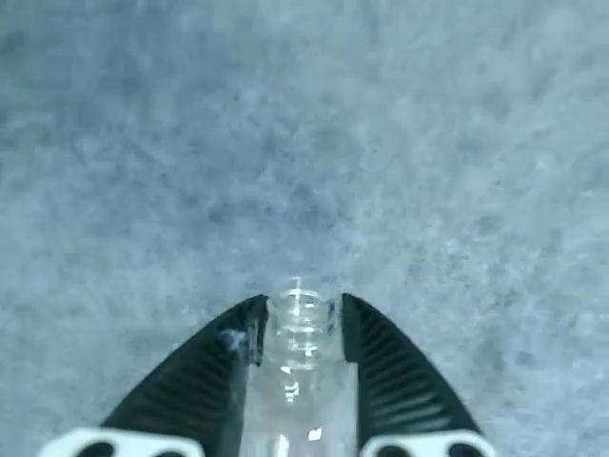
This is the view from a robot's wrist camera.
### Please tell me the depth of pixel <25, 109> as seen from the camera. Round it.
11 cm

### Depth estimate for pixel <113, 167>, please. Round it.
12 cm

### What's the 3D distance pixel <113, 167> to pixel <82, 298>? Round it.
5 cm

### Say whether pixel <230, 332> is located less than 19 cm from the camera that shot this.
yes

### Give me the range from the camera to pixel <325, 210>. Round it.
12 cm

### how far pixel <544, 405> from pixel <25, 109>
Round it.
19 cm

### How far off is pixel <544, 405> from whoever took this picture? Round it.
15 cm

